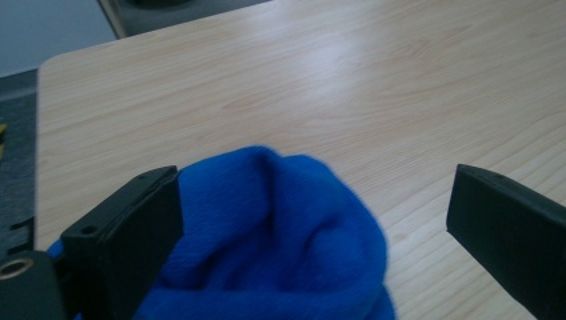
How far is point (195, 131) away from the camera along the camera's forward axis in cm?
25.8

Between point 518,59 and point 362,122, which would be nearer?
point 362,122

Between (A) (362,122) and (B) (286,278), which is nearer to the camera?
(B) (286,278)

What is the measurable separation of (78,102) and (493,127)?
391mm

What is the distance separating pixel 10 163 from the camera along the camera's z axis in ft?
3.34

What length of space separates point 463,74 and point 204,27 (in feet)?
1.01

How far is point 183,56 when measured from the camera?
330mm

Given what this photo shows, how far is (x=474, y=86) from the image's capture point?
0.29 meters

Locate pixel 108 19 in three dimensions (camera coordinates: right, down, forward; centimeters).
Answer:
(-71.5, -57.8, 117.7)

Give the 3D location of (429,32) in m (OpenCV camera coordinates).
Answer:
(0.179, -0.157, 0.354)

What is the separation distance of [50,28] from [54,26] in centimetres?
1.9

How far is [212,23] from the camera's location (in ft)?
1.23

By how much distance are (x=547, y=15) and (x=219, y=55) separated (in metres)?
0.42

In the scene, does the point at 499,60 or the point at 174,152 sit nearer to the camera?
the point at 174,152

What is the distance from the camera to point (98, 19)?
3.813ft

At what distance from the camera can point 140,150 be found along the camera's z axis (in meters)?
0.24

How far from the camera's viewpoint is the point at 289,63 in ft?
1.04
